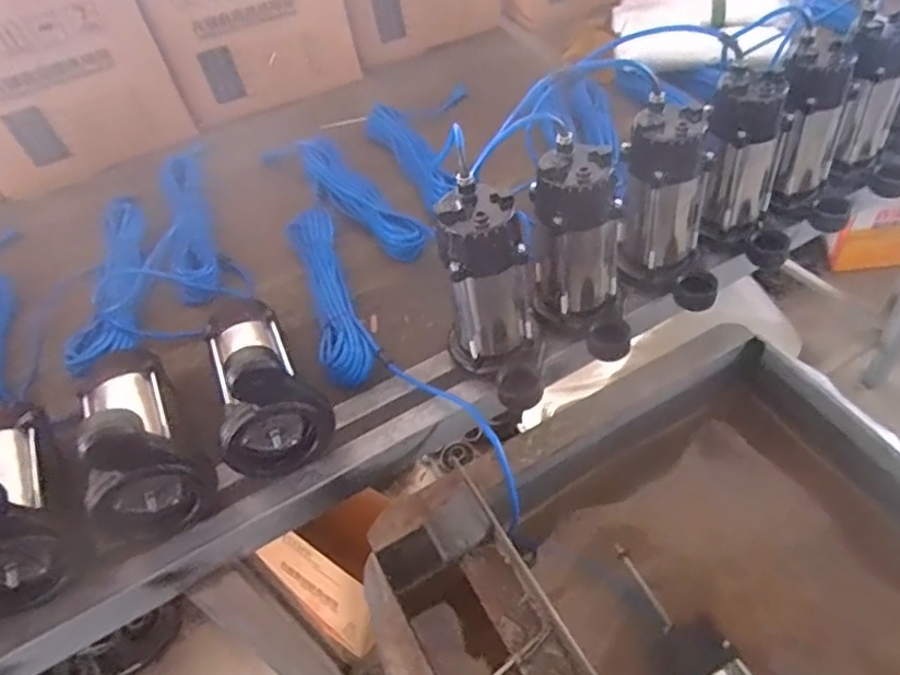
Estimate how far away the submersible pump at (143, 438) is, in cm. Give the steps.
Opposite edges: (143, 349), (143, 541)
Real span ≈ 21.2 cm
Span in pixels = 541 - 349 = 192 px
Focal length ≈ 640 px
Depth = focal length · real span / span in pixels = 640 · 21.2 / 192 = 70.7 cm
